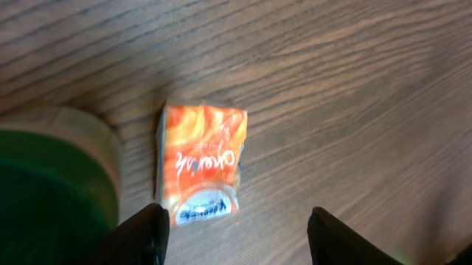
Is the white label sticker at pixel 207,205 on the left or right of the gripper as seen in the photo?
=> To center on the white label sticker at pixel 207,205, the arm must translate left.
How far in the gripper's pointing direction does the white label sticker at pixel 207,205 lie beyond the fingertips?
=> In the pointing direction, the distance still to close between the jaws and the white label sticker at pixel 207,205 is 41 mm.
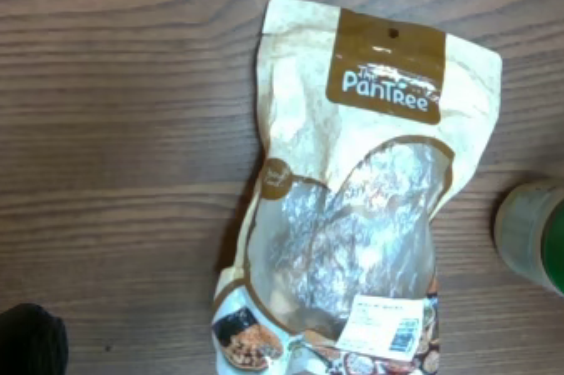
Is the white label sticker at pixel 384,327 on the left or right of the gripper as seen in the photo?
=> To center on the white label sticker at pixel 384,327, the arm must translate right.
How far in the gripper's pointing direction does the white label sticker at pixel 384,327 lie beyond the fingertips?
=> In the pointing direction, the distance still to close between the jaws and the white label sticker at pixel 384,327 is 164 mm.
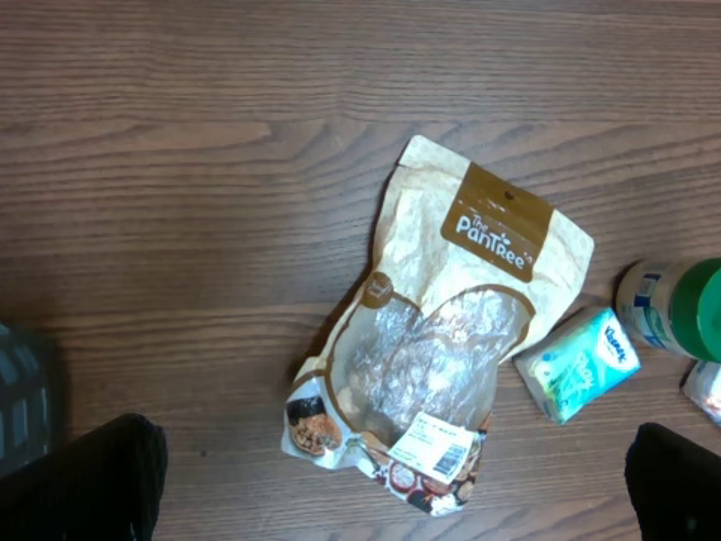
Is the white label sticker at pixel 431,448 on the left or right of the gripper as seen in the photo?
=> To center on the white label sticker at pixel 431,448, the arm must translate right.
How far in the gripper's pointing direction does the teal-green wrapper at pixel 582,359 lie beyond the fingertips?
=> In the pointing direction, the distance still to close between the jaws and the teal-green wrapper at pixel 582,359 is 201 mm.
